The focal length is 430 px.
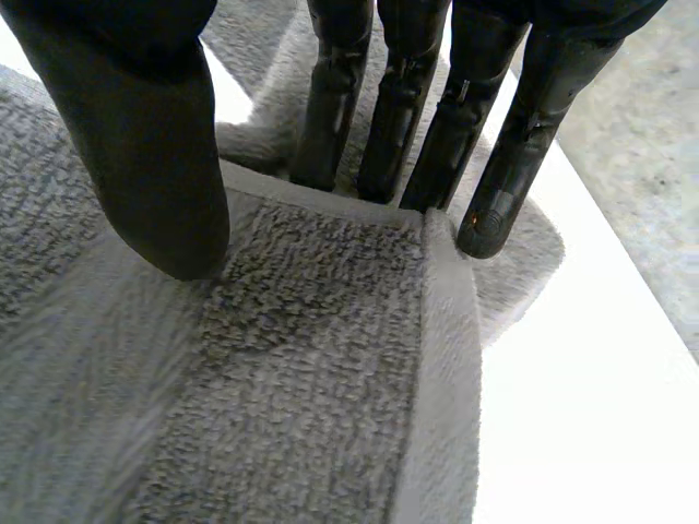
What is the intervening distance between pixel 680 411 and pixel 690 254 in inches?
7.92

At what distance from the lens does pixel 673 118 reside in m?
0.530

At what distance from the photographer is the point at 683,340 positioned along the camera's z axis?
545 millimetres

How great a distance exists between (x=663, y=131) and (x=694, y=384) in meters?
0.311

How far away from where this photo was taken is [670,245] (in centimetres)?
54.5

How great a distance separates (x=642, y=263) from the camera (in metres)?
0.568

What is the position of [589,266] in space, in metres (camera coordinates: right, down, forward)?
(0.280, 0.010, 0.491)

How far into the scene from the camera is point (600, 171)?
59.3 cm

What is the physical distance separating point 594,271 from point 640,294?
98mm

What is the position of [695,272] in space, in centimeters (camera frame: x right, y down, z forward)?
(43.5, 1.7, 53.0)

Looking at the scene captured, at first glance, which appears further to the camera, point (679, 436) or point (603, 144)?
point (603, 144)

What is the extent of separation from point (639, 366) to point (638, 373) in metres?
0.013

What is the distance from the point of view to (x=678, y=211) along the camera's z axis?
0.536 meters

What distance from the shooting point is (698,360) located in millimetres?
535

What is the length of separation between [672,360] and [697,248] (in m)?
0.146

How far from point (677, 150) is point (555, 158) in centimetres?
13.8

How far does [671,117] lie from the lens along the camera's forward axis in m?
0.531

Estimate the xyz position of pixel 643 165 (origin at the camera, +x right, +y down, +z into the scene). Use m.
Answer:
(0.389, -0.122, 0.556)

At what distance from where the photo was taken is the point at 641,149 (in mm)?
556
